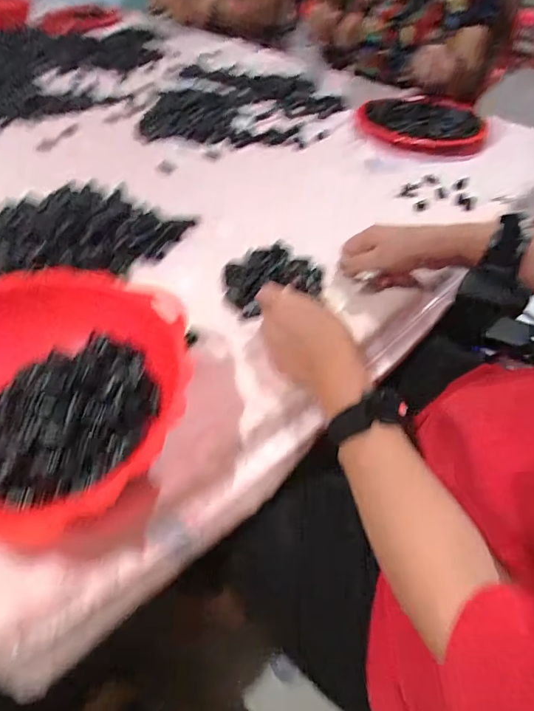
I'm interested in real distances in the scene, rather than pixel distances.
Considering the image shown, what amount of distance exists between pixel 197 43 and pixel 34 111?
0.786 metres

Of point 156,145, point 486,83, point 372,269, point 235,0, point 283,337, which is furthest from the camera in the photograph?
point 235,0

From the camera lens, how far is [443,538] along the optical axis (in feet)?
0.999

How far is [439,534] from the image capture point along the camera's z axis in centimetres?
30.7

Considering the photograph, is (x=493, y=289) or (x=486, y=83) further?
(x=486, y=83)

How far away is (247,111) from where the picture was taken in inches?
37.82

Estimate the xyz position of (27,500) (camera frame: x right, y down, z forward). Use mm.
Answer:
(-180, 109, 339)

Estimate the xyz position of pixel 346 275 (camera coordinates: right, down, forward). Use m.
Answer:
(0.099, -0.099, 0.541)

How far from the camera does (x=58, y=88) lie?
109.1 centimetres

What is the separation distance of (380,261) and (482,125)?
1.758 feet

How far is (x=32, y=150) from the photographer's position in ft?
2.659

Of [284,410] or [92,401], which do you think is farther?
[284,410]

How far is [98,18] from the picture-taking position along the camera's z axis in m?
1.255

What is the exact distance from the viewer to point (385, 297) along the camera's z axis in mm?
540

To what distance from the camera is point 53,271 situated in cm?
42.2

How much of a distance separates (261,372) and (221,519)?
0.144 metres

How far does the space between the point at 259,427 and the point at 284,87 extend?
36.83 inches

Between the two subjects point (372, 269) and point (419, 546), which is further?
point (372, 269)

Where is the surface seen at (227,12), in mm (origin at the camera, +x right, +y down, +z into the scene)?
(-163, -1434, 1806)

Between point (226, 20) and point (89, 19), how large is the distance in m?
0.859

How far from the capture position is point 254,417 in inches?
16.65

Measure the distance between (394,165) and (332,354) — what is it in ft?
1.676

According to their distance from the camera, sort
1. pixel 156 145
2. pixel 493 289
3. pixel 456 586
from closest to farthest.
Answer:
pixel 456 586
pixel 493 289
pixel 156 145
